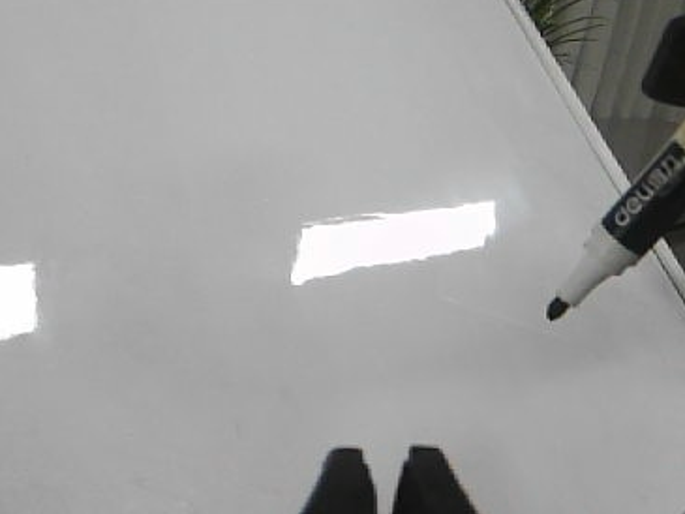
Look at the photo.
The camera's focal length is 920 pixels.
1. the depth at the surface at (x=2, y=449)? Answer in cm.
28.1 centimetres
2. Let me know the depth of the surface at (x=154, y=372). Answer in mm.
323 millimetres
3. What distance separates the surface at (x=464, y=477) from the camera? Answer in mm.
391 millimetres
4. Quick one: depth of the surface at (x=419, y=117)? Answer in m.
0.507 metres
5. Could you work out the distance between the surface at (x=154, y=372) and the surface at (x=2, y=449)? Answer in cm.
5.8 centimetres
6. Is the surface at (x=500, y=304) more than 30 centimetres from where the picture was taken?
yes
